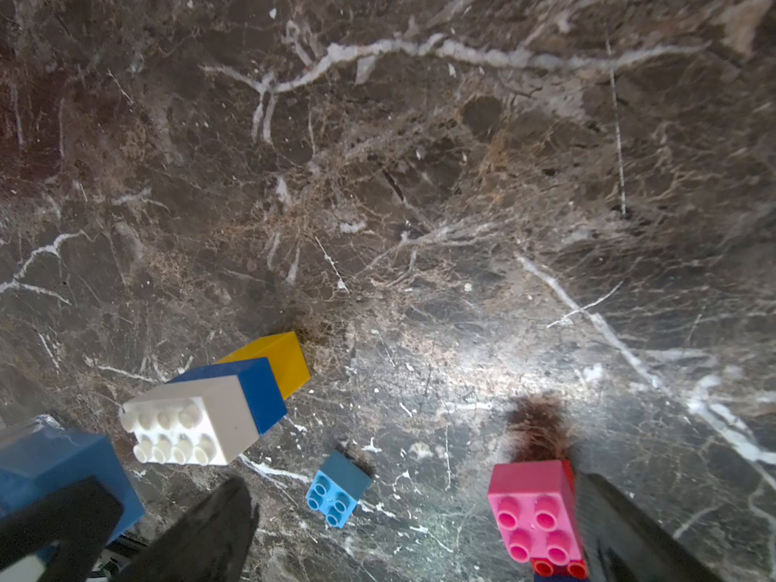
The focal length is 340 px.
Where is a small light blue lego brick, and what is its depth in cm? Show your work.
Pixel: (339, 485)
Edge pixels: (321, 512), (353, 464)
Apparent span = sqrt((353 - 321)^2 + (512 - 464)^2) = 58 px
Real span ≈ 3.7 cm
Distance = focal length * real span / apparent span = 340 * 3.7 / 58 = 21.7 cm
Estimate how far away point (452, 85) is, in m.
0.145
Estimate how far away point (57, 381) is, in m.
0.372
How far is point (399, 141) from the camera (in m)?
0.160
